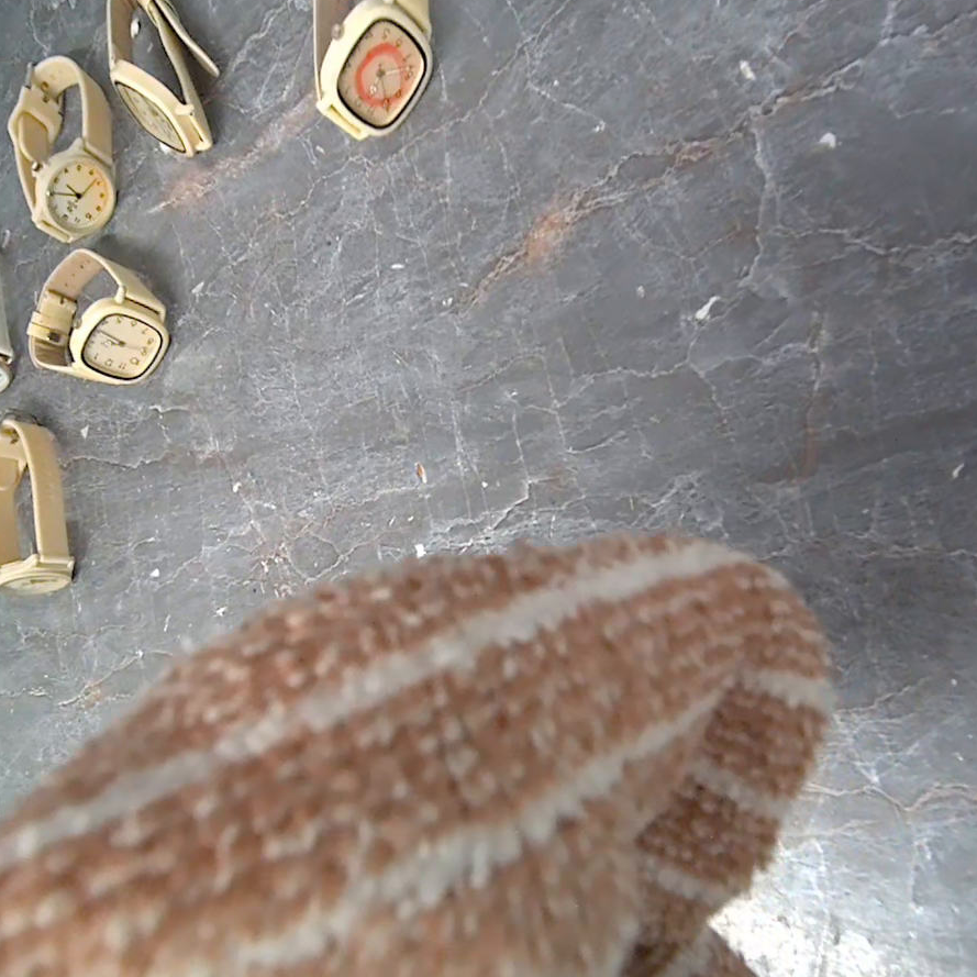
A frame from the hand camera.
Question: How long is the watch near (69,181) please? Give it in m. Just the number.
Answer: 0.082

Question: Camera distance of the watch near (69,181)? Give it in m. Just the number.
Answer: 0.315

